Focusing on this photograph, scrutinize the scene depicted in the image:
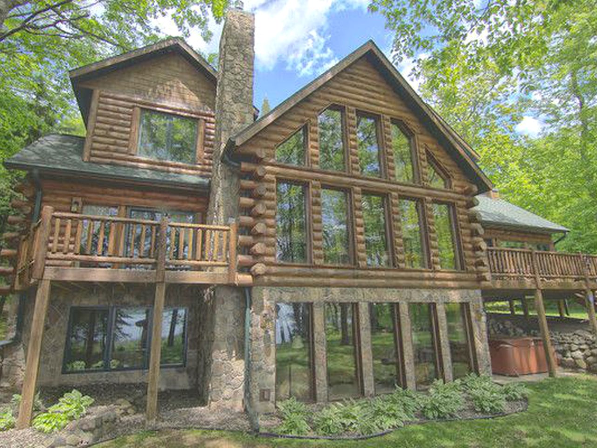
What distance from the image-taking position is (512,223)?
54.9ft

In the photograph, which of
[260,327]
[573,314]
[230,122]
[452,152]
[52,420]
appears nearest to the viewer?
[52,420]

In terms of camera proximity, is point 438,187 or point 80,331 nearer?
point 80,331

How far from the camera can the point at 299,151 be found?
10.4 meters

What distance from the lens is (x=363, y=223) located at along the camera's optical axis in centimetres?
1056

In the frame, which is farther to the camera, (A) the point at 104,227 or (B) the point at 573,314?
(B) the point at 573,314

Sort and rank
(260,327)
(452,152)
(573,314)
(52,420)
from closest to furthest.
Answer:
1. (52,420)
2. (260,327)
3. (452,152)
4. (573,314)

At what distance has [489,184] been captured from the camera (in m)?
12.8

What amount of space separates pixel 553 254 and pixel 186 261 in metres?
15.0

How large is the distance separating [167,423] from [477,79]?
104 feet

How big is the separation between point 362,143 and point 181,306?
8019 mm

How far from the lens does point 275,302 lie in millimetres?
8863

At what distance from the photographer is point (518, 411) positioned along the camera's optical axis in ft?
28.5

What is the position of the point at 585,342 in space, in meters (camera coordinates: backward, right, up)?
(-13.81, 11.35, -4.68)

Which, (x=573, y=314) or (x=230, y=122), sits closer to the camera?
(x=230, y=122)

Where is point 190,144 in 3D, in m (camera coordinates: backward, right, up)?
(-12.74, -4.05, 2.99)

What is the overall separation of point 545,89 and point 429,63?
20.8 meters

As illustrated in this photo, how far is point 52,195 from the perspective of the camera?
10107mm

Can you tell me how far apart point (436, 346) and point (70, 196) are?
12.2 m

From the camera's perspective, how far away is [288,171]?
9839mm

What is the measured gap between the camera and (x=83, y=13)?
13.5 metres

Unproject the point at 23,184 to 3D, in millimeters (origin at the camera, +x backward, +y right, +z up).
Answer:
(-10078, -8282, 1198)

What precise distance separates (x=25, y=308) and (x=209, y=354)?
19.2 feet
